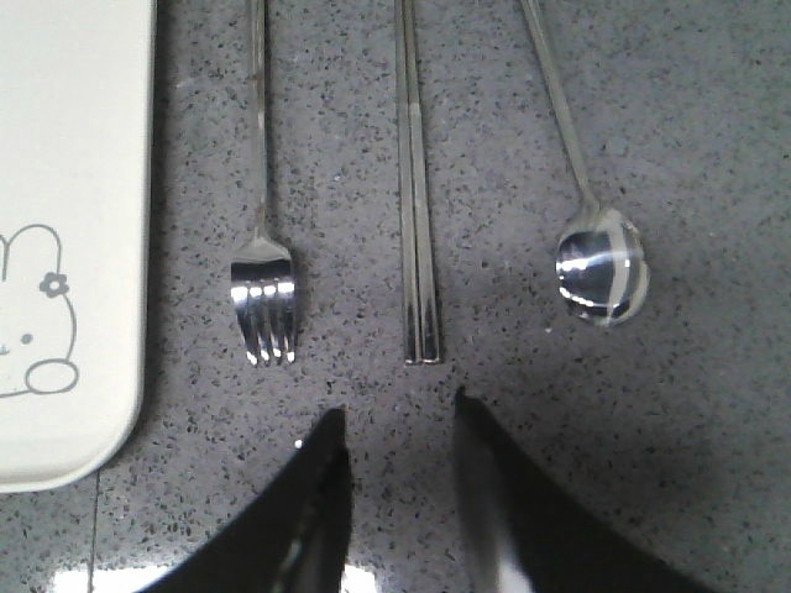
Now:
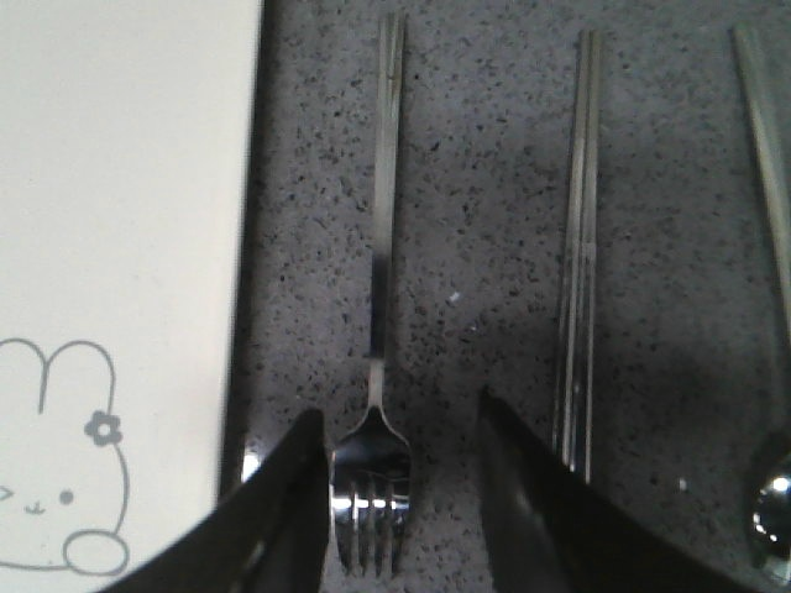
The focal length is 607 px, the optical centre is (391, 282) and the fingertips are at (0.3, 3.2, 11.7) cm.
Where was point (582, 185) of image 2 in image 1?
[405, 67]
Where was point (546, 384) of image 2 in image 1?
[396, 209]
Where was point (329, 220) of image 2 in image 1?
[220, 118]
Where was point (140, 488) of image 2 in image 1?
[84, 323]
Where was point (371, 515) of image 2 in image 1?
[265, 306]
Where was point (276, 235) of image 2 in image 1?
[180, 134]
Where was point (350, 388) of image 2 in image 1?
[246, 233]
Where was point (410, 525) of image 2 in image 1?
[302, 323]
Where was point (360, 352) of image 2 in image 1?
[251, 207]
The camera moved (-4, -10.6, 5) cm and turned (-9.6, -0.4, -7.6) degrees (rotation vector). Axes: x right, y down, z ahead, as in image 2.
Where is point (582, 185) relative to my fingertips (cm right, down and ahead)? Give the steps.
Match in image 1: (405, 67)
Lens distortion: small
Without the rotation = (405, 67) rotated by (9.6, 0.4, 7.6) degrees = (448, -51)
Disparity in y = -51 - 185 = -236 px
Pixels from centre = -51 - 282 = -333 px
Depth = (focal length * move down - pixels from centre * move ahead) / disparity = (607 * (-10.6) - (-333) * 5) / (-236) = (-6434.2 - (-1665)) / (-236) = -4769.2 / (-236) = 20.2 cm
Right of the camera = (x - centre x) * depth / focal length = (582 - 391) * 20.2 / 607 = 6.4 cm
Down from the camera = (y - centre y) * depth / focal length = (185 - 282) * 20.2 / 607 = -3.2 cm
From the fingertips = (right, down, depth) - fingertips = (6.4, -3.2, 20.2) - (0.3, 3.2, 11.7) = (6.1, -6.4, 8.5) cm
Is that point where the fingertips would close? no
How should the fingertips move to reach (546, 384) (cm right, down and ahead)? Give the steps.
Match in image 1: (396, 209)
Lens distortion: small
Without the rotation = (396, 209) rotated by (9.6, 0.4, 7.6) degrees = (417, 105)
Disparity in y = 105 - 384 = -279 px
Pixels from centre = 105 - 282 = -177 px
Depth = (focal length * move down - pixels from centre * move ahead) / disparity = (607 * (-10.6) - (-177) * 5) / (-279) = (-6434.2 - (-885)) / (-279) = -5549.2 / (-279) = 19.9 cm
Right of the camera = (x - centre x) * depth / focal length = (546 - 391) * 19.9 / 607 = 5.1 cm
Down from the camera = (y - centre y) * depth / focal length = (384 - 282) * 19.9 / 607 = 3.3 cm
From the fingertips = (right, down, depth) - fingertips = (5.1, 3.3, 19.9) - (0.3, 3.2, 11.7) = (4.8, 0.1, 8.2) cm
Is that point where the fingertips would close? no
